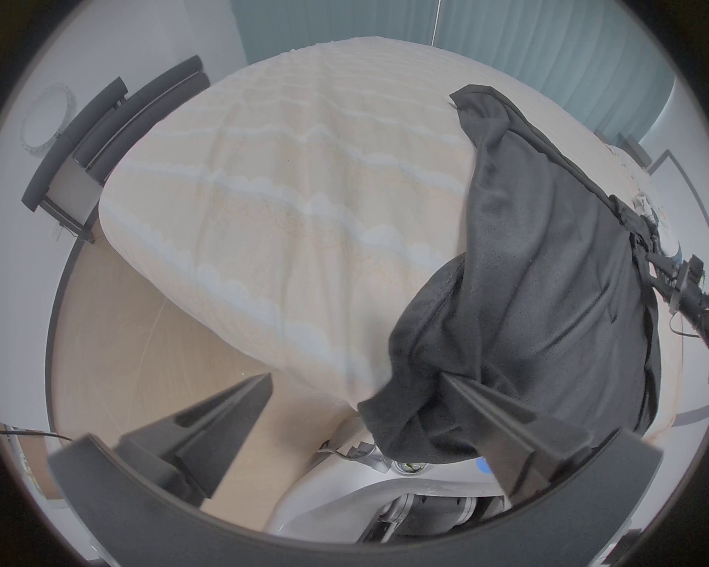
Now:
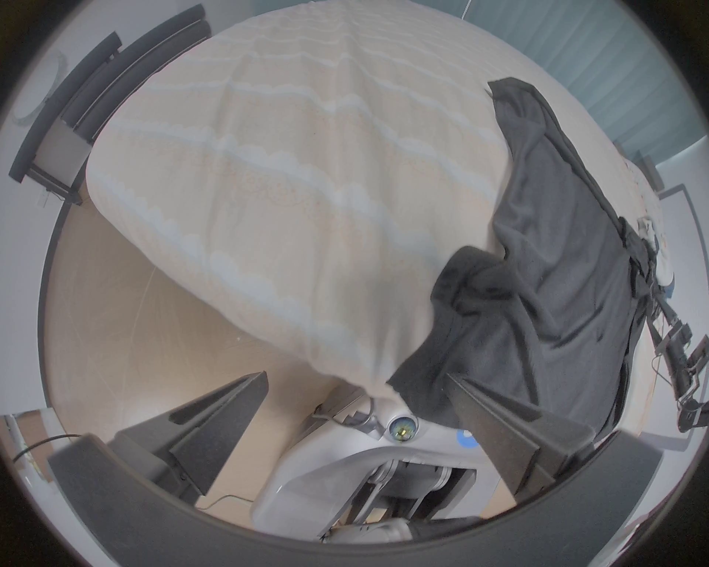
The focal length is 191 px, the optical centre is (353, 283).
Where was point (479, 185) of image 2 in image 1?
[445, 183]
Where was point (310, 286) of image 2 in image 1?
[279, 287]
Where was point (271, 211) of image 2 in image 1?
[249, 225]
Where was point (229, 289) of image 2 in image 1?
[211, 296]
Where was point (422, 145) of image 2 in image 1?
[385, 157]
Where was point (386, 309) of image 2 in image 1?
[354, 304]
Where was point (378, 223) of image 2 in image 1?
[342, 225]
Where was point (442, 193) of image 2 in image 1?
[406, 193]
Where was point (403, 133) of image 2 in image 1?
[367, 149]
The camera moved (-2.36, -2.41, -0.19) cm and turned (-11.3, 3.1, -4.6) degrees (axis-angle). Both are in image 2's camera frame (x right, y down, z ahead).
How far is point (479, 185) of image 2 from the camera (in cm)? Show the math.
Match in image 1: (445, 183)
Lens distortion: too large to triangulate
Estimated depth ≈ 12.3 cm
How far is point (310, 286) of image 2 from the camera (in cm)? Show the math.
Match in image 1: (279, 287)
Lens distortion: small
Corrected for the turn = (279, 287) rotated by (11.3, -3.1, 4.6) degrees = (267, 242)
Shift in y = 242 − 286 = -44 px
Pixels from centre = 242 − 283 = -41 px
Depth = (focal length × move down − pixels from centre × move ahead) ÷ shift = (191 × (-2.41) − (-41) × (-0.19)) ÷ (-44) = (-460.31 − 7.79) ÷ (-44) = -468.1 ÷ (-44) = 10.6 cm
